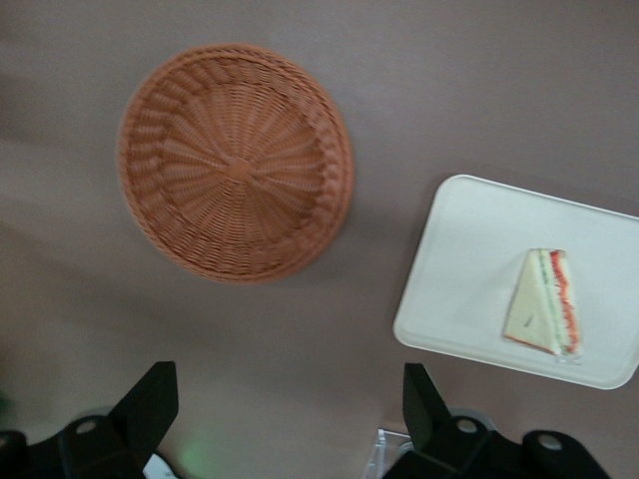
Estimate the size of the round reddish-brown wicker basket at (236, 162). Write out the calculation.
Physical size ≈ 28.7 cm
Edge pixels: (235, 45), (235, 281)
Size in pixels = 281 - 45 = 236 px
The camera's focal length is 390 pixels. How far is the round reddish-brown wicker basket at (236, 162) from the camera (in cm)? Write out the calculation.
Distance from the camera = focal length × physical size / size in pixels = 390 × 28.7 / 236 = 47.4 cm
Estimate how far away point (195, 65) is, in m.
0.45
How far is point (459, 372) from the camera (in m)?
0.61
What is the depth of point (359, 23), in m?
0.47
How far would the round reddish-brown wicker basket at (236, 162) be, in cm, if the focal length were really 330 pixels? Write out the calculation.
Distance from the camera = focal length × physical size / size in pixels = 330 × 28.7 / 236 = 40.1 cm
